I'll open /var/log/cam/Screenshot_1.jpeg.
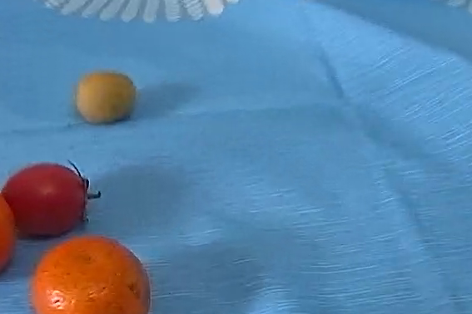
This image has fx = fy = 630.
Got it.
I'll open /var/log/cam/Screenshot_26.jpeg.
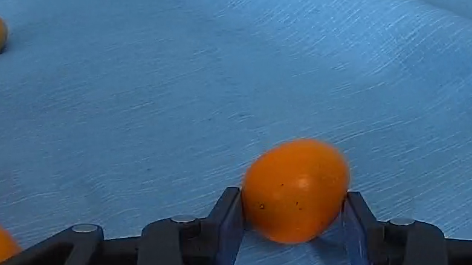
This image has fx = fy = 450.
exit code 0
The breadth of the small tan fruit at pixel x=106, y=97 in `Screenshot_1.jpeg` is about 1.1 inches.
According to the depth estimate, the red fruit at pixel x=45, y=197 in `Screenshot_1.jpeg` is 8.7 inches from the camera.
